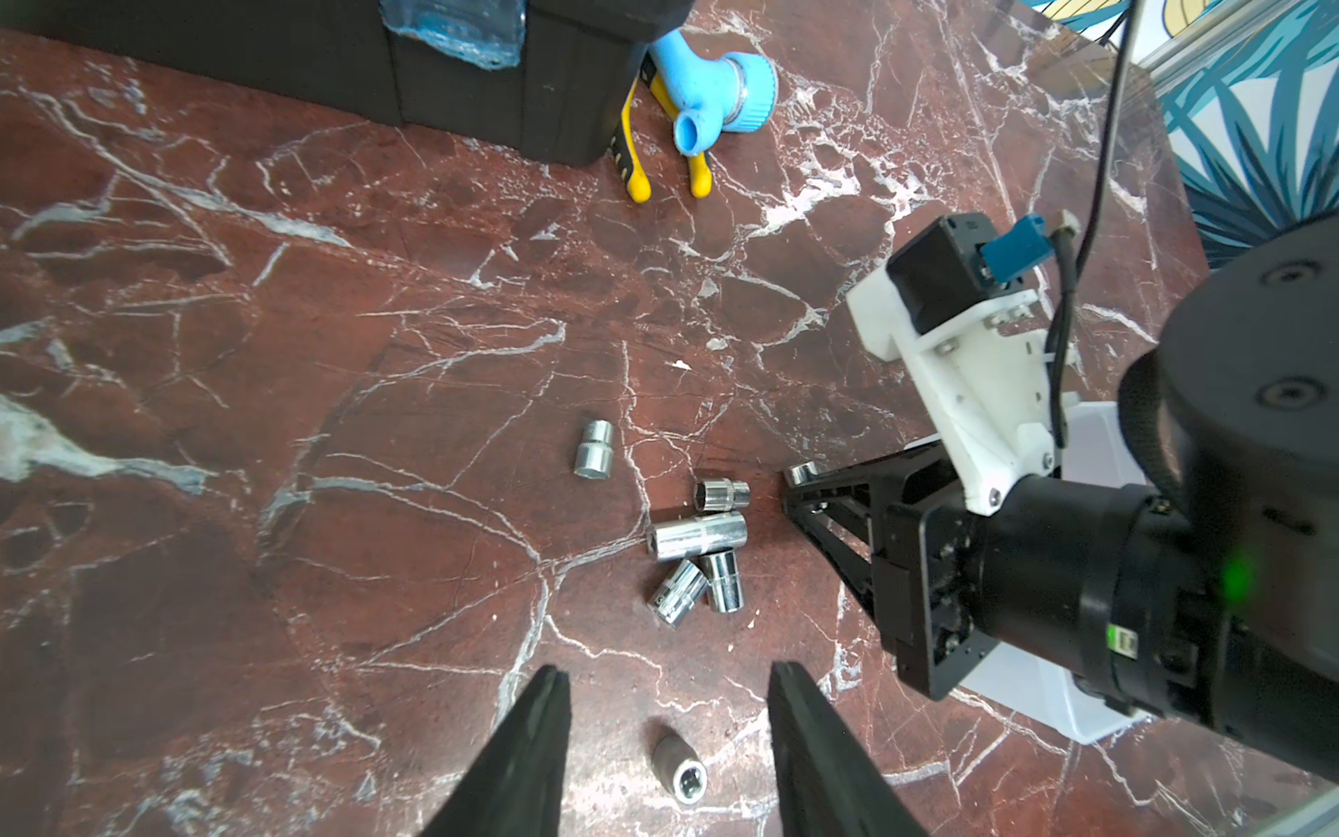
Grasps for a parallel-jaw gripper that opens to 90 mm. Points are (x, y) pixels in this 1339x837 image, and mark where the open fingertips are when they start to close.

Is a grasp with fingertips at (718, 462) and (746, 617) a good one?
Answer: Yes

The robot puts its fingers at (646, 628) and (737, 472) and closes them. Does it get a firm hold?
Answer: Yes

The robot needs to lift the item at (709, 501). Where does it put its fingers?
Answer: [[695, 637], [699, 455]]

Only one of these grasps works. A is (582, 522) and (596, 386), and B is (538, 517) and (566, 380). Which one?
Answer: A

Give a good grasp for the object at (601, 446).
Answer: [[552, 446], [630, 458]]

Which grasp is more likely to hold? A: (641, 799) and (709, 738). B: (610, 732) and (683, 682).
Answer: A

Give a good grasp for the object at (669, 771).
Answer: [[642, 804], [702, 721]]

